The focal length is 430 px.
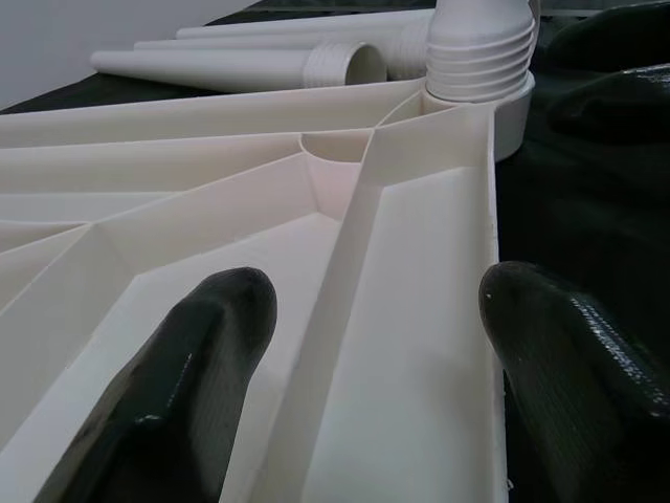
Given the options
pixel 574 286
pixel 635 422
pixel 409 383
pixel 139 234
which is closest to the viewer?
pixel 635 422

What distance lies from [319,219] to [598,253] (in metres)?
0.13

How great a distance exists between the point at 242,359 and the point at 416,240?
118mm

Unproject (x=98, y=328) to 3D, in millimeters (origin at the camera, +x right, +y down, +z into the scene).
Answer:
(-104, 34, 185)

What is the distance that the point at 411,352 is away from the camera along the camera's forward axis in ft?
0.46

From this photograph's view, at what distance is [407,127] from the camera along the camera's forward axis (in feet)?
0.69

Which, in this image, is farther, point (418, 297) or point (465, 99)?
point (465, 99)

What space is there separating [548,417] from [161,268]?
0.613ft

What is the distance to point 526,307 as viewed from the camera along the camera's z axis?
3.17 inches

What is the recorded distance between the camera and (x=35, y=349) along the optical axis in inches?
6.34

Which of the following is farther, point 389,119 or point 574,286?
point 389,119

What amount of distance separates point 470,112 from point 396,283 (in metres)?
0.10

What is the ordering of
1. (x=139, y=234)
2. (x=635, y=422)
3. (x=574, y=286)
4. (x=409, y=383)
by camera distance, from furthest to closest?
1. (x=139, y=234)
2. (x=409, y=383)
3. (x=574, y=286)
4. (x=635, y=422)

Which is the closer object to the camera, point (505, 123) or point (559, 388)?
point (559, 388)

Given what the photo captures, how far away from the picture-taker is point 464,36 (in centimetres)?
19.5

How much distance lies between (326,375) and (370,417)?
0.068ft

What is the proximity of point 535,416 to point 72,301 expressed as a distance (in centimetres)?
17.8

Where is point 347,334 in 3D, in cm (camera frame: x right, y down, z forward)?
(0.3, 3.0, 15.3)

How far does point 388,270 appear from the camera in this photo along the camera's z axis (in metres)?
0.17

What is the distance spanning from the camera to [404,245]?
0.19 meters

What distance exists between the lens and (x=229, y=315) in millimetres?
77

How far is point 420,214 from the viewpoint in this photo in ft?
0.65

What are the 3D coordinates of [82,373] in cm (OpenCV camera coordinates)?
(-10.1, 4.9, 16.7)
